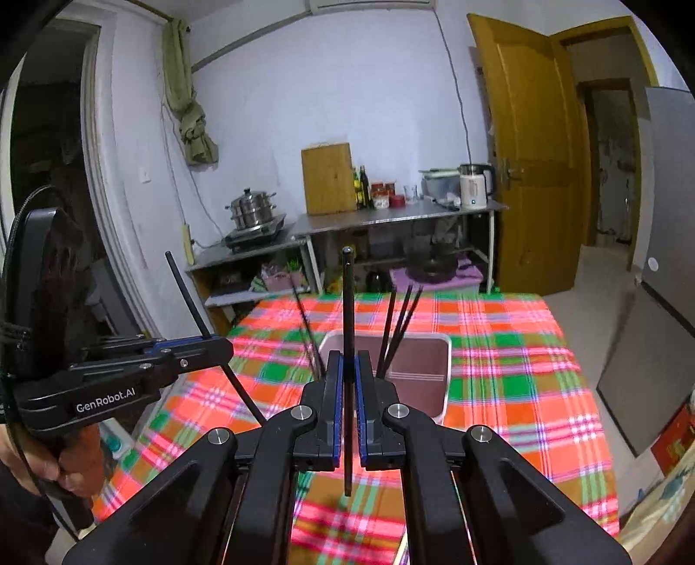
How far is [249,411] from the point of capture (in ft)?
1.283

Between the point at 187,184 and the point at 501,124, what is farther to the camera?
the point at 187,184

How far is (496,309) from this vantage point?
0.529 metres

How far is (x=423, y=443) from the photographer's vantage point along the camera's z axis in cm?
6.4

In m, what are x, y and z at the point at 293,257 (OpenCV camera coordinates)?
(-0.279, -0.182, 1.419)

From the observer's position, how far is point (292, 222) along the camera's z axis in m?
1.642

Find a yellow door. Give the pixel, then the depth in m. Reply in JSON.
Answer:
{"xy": [529, 152], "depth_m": 1.151}

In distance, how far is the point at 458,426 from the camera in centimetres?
30.9

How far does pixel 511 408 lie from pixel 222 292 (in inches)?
62.85

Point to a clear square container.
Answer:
(445, 383)

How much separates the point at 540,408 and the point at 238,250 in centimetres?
143.8

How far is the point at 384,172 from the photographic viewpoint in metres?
1.577

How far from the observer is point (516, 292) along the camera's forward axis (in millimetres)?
1553

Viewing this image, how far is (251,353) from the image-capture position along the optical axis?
525 mm

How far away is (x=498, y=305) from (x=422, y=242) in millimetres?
1162

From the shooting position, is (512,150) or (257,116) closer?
(512,150)

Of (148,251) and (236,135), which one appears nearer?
(148,251)

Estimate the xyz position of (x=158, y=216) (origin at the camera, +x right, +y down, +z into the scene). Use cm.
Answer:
(-98.9, -39.7, 112.0)

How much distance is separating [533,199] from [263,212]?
1.631 metres
